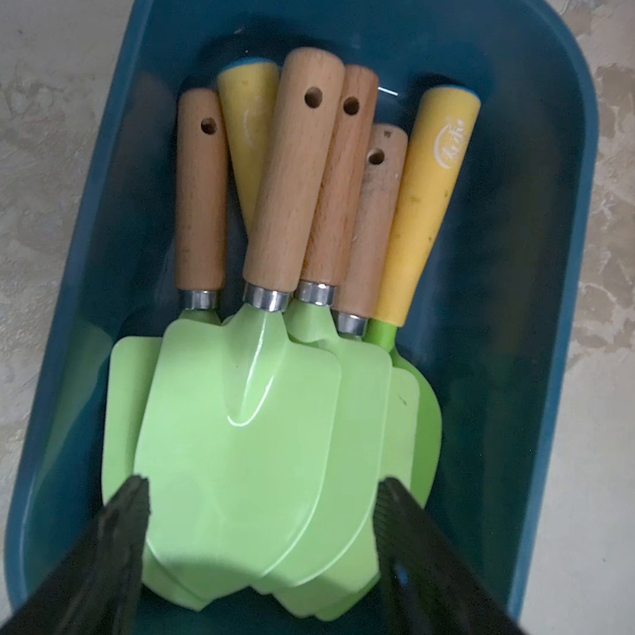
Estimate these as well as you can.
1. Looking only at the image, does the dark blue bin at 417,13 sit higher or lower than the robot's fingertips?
higher
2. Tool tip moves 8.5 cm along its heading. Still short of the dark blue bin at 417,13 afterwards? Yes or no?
yes
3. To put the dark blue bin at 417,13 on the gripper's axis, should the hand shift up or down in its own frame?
up
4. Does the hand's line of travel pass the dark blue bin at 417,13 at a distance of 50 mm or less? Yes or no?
no
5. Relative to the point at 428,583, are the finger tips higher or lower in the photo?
higher
